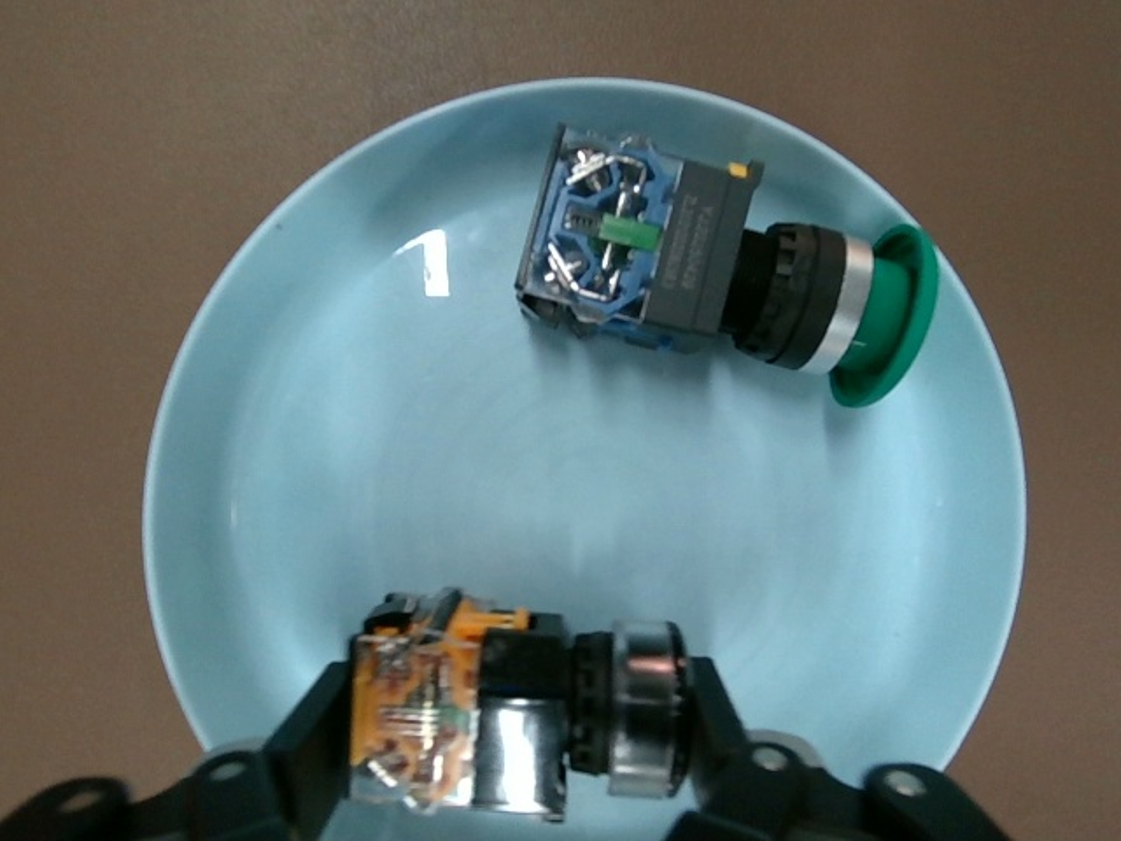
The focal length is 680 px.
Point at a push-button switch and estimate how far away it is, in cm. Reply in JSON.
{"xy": [701, 263], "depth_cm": 12.8}
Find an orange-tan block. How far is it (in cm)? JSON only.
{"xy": [408, 701], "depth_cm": 12.1}
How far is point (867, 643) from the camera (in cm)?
16.2
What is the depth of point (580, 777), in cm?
15.8
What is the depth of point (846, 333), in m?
0.133
